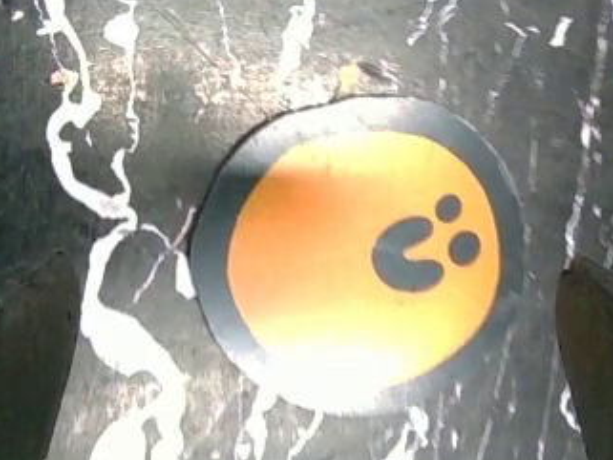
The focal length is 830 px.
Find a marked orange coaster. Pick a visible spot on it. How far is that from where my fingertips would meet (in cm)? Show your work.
Where the fingertips would meet: at (313, 268), depth ≈ 14.9 cm
Marked orange coaster: at (356, 239), depth ≈ 20.7 cm
Forward = object depth − fingertip depth = 20.7 − 14.9 = 5.8 cm
Right of the fingertips ≈ 1.0 cm
Down from the fingertips ≈ 0.0 cm
Distance = √(forward² + right² + down²) = √(5.8² + 1.0² + 0.0²) = 5.9 cm
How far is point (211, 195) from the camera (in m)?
0.192
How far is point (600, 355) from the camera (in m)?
0.125
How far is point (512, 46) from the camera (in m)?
0.215
